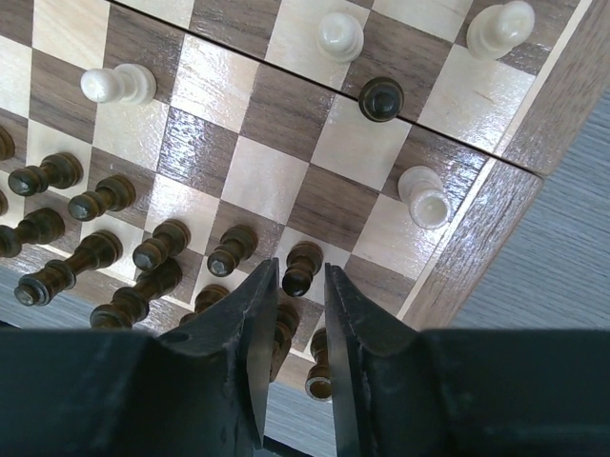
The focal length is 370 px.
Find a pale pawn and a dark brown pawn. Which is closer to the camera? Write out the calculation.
Pale pawn: pixel (130, 85), depth: about 13.5 cm
Dark brown pawn: pixel (60, 170), depth: about 15.7 cm
Comparison: 13.5 < 15.7
Closer to the camera: pale pawn
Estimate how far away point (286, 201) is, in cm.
15.6
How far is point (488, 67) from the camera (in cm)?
12.7
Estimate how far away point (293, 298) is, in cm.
17.3
